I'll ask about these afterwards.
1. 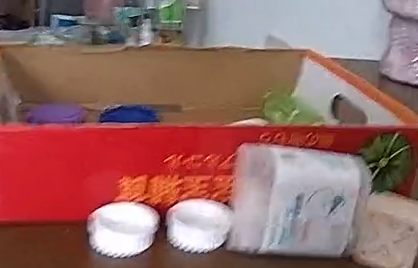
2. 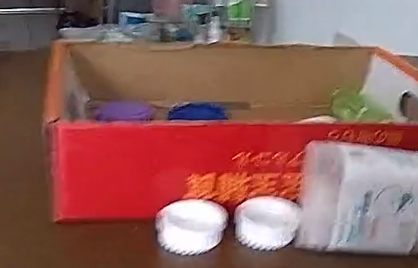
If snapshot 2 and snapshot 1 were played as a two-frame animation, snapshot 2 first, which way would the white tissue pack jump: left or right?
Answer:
Left
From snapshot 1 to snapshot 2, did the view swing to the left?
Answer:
Yes
